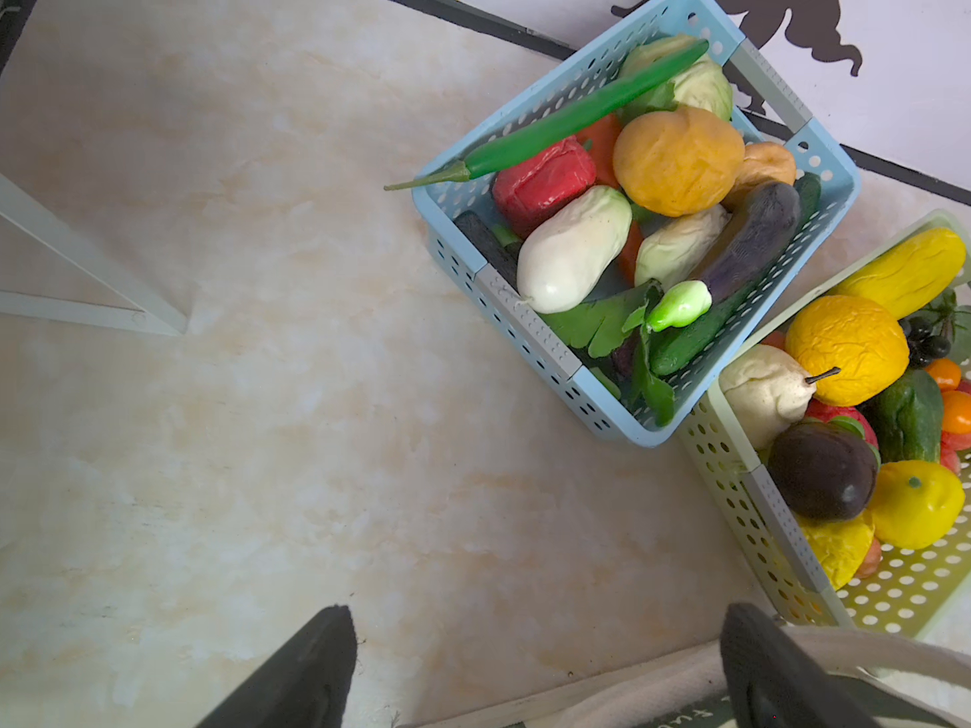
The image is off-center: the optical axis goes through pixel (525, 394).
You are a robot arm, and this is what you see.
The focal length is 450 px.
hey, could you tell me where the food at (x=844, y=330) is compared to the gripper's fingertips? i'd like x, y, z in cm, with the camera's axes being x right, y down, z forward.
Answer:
(20.6, -8.0, 20.1)
